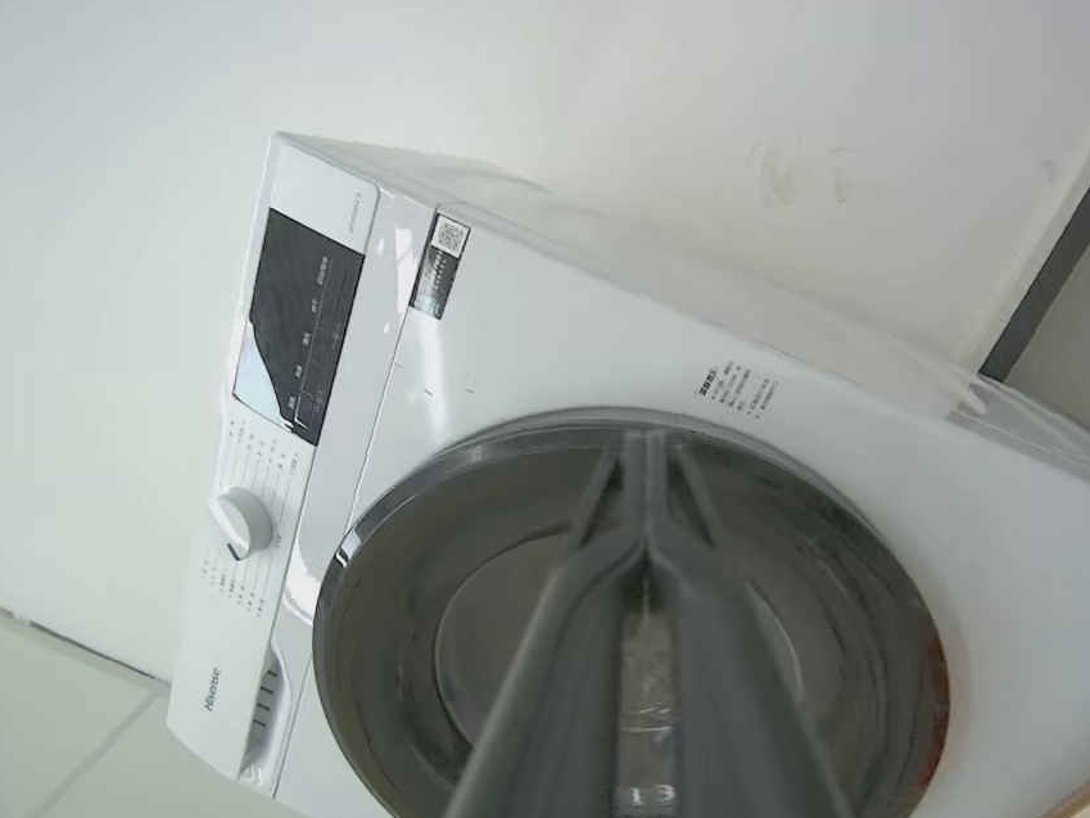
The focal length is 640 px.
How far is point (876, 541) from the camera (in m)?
0.413
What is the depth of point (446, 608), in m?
0.508
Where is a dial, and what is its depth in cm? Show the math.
Location: (242, 524)
Opposite edges: (227, 490), (259, 550)
Size in pixels = √((259 - 227)² + (550 - 490)²) = 68 px
True size ≈ 5.5 cm
Depth = focal length × true size / size in pixels = 640 × 5.5 / 68 = 51.8 cm
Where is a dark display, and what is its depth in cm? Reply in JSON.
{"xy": [302, 329], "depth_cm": 45.9}
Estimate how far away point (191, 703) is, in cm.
60.0
